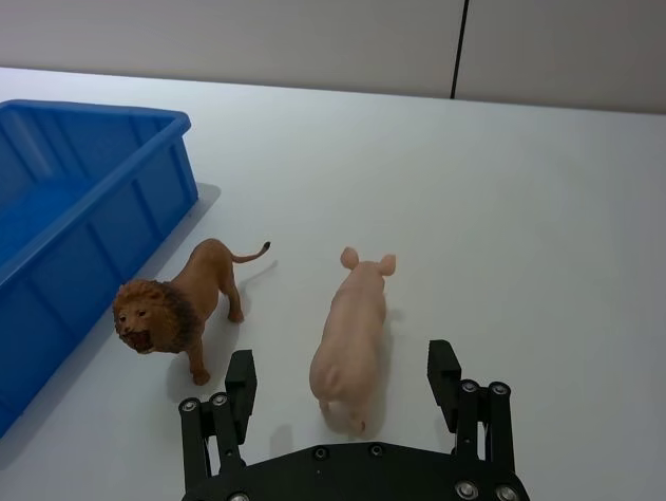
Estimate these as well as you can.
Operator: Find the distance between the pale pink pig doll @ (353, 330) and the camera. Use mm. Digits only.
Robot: 189
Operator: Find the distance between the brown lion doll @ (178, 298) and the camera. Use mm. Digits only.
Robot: 192
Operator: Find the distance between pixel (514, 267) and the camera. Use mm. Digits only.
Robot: 281
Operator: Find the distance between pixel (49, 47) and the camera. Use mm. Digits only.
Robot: 574
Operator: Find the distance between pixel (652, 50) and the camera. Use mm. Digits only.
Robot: 397
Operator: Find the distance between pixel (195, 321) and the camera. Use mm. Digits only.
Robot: 198
